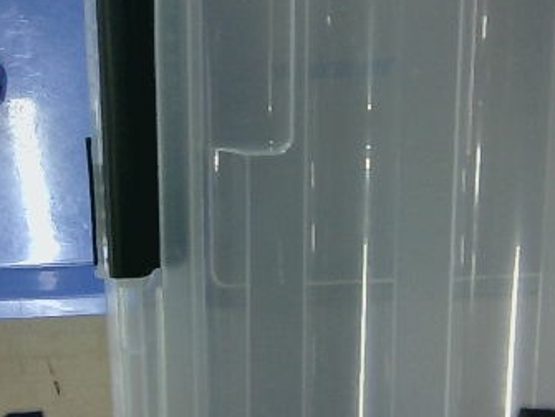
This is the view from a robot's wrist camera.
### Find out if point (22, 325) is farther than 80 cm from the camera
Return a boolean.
false

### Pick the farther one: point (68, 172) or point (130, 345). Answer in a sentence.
Point (68, 172) is the farther one.

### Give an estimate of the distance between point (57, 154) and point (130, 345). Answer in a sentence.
It's about 18.6 cm.

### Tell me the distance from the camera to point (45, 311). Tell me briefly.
Somewhere near 46.4 cm.

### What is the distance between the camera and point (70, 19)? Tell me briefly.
About 44.6 cm.

